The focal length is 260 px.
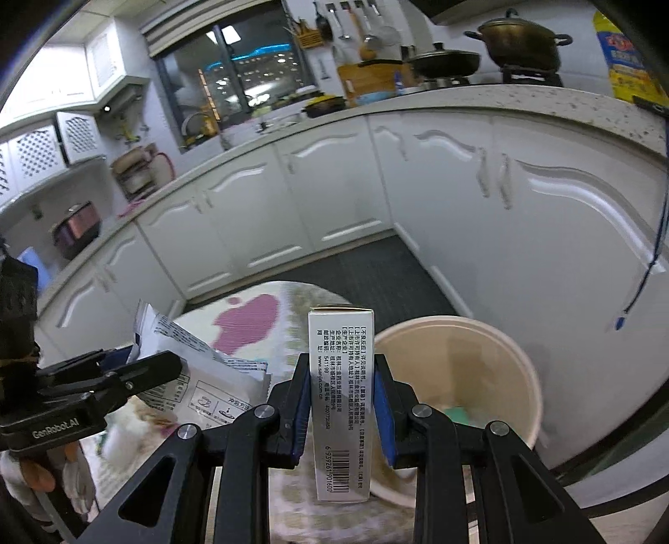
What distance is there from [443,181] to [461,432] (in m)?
0.691

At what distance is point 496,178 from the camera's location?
0.380m

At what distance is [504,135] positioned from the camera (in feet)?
0.984

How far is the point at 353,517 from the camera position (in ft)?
0.588

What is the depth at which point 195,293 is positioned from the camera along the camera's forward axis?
1475mm

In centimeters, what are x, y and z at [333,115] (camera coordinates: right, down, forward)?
(-1.7, -84.0, 98.0)

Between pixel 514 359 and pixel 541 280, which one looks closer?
pixel 514 359

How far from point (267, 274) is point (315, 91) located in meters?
1.261

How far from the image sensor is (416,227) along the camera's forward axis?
1.003 m

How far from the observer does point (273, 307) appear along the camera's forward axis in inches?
15.05

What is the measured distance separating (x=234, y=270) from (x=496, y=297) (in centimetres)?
134.0

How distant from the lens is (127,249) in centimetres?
101.8

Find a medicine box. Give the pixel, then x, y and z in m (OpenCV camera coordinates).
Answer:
(341, 397), at (0.002, 0.042, 0.104)

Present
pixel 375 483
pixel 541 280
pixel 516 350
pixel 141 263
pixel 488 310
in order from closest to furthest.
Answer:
pixel 375 483, pixel 516 350, pixel 541 280, pixel 488 310, pixel 141 263

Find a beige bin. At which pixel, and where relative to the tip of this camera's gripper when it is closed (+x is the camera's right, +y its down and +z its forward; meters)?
(459, 368), offset (0.205, 0.082, 0.259)

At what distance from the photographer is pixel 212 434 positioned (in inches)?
2.74

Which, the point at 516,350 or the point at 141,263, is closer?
the point at 516,350

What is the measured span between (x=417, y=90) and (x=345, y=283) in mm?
1063

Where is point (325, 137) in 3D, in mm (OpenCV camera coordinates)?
(-51, -754, 1052)
